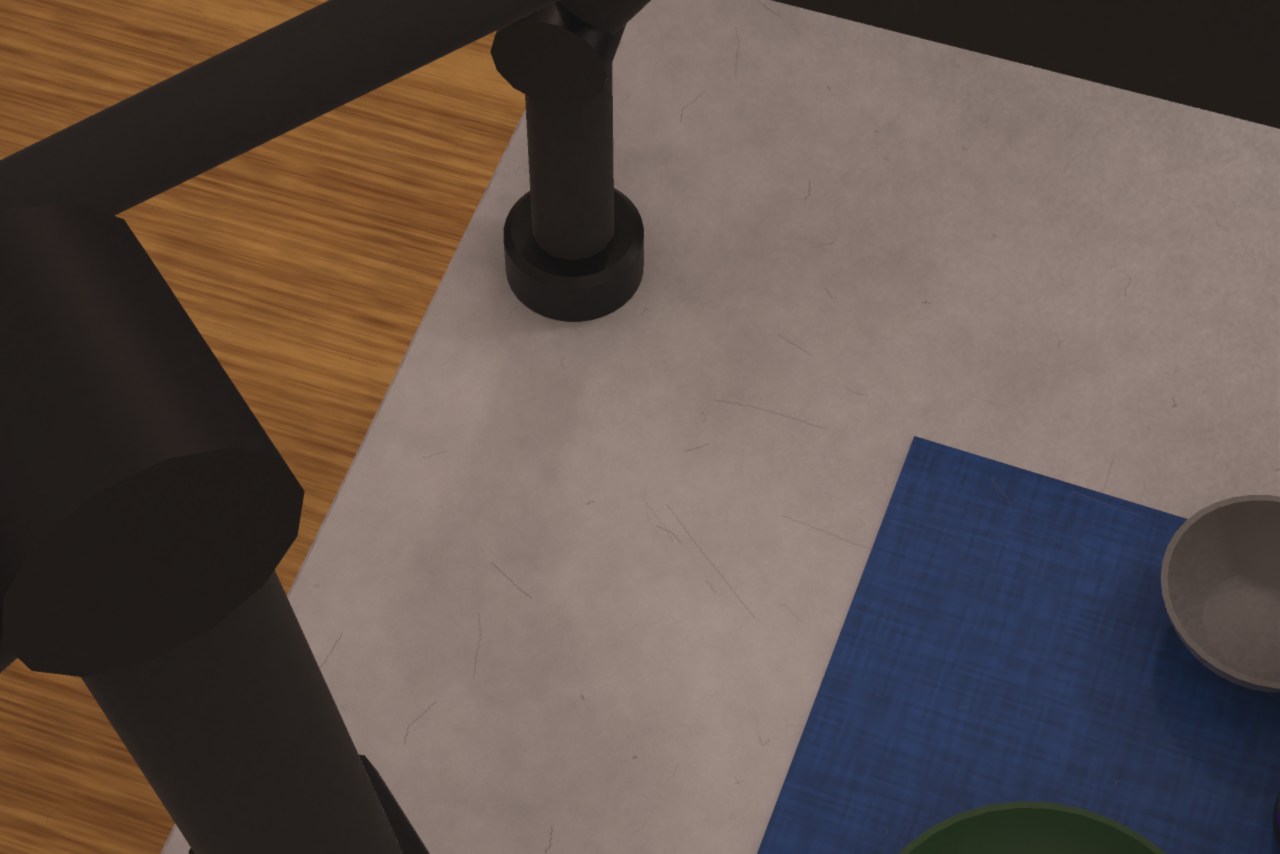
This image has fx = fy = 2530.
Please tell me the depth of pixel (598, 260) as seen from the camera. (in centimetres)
122.1cm
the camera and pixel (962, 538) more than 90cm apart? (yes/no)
yes
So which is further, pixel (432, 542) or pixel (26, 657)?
pixel (432, 542)
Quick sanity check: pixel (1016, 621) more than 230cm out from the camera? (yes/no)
no
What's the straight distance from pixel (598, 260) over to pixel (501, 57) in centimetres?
15.1cm
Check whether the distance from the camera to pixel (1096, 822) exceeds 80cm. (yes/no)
yes
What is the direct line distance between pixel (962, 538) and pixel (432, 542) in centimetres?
24.6cm
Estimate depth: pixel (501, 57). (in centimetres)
110.0cm
